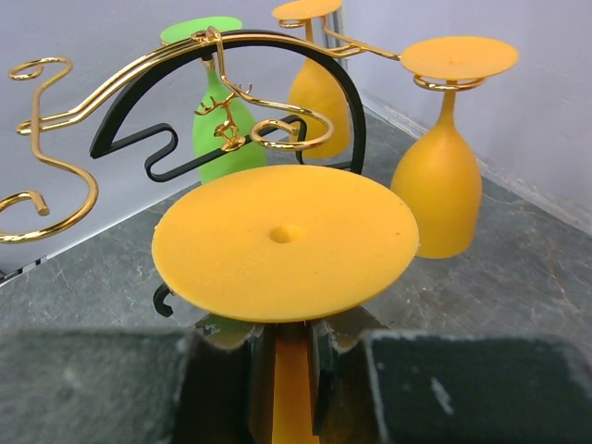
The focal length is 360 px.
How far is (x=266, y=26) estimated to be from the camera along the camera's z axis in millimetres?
625

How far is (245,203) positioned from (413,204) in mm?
222

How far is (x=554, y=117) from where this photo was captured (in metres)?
0.389

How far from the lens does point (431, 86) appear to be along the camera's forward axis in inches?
9.26

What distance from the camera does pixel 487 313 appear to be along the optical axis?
0.372m

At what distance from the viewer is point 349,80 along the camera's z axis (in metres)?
0.318

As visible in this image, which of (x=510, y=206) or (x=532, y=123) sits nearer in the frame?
(x=532, y=123)

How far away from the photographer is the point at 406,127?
620mm

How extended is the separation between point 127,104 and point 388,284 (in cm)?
23.2

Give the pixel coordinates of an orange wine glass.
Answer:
(285,239)

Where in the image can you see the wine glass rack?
(270, 131)

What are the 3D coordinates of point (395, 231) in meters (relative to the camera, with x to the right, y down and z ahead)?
(0.028, 0.002, 0.100)

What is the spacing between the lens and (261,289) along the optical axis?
87 mm

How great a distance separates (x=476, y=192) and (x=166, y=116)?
0.523 meters

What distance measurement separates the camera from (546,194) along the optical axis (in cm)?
44.0

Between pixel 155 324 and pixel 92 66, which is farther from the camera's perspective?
pixel 92 66

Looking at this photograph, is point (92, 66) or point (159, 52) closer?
point (159, 52)

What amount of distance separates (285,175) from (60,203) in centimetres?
62.8

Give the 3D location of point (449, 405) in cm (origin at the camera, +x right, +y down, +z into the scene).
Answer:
(1.3, 1.6, 3.1)
